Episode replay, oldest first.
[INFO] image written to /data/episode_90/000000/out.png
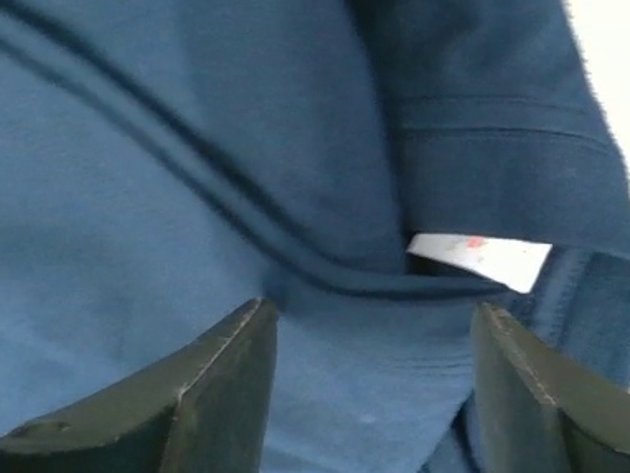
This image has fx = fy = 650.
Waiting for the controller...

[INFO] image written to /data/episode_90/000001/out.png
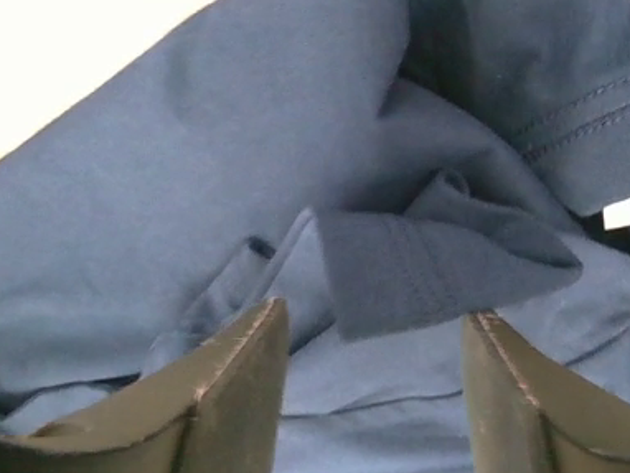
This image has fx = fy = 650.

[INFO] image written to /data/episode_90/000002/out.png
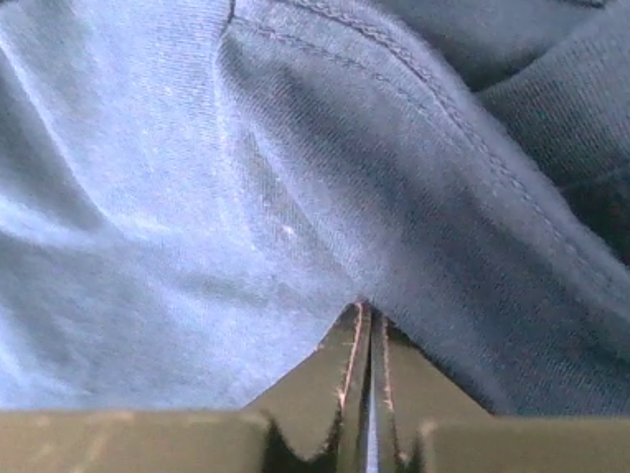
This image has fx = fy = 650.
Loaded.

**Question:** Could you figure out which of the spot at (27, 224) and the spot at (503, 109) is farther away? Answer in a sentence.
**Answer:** In this photo, of the spot at (27, 224) and the spot at (503, 109), the more distant one is the spot at (27, 224).

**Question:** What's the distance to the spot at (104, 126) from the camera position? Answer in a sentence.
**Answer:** The camera is separated from the spot at (104, 126) by 0.166 m.

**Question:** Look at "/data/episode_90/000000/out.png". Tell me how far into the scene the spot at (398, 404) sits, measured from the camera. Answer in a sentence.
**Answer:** From where the picture was taken, the spot at (398, 404) is about 0.169 m away.

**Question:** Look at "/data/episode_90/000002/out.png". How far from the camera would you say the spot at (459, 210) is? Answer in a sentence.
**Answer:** The spot at (459, 210) has a depth from the camera of 0.116 m.

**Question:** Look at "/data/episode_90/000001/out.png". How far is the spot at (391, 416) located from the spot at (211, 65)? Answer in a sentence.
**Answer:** distance from the spot at (391, 416) to the spot at (211, 65) is roughly 0.144 m

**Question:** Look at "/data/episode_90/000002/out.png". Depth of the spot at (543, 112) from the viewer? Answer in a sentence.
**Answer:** By my estimate, the spot at (543, 112) is 0.105 m from the camera.

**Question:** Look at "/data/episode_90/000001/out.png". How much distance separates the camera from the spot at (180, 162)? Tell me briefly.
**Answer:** The depth of the spot at (180, 162) is 0.236 m.

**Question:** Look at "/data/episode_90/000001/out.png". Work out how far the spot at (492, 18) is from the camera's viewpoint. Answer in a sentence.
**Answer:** From where the picture was taken, the spot at (492, 18) is about 0.154 m away.

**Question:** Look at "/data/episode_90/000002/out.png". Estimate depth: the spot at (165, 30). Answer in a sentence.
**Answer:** The spot at (165, 30) has a depth from the camera of 0.145 m.

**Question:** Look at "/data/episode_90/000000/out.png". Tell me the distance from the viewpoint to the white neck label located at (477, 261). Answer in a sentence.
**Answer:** The photo places the white neck label located at (477, 261) at a depth of 0.170 m.

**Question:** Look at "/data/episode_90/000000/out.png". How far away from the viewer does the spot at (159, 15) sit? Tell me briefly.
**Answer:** The camera depth at the spot at (159, 15) is 0.143 m.

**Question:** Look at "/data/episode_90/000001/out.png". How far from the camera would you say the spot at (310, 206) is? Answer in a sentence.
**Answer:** The z-distance from the camera to the spot at (310, 206) is 0.214 m.

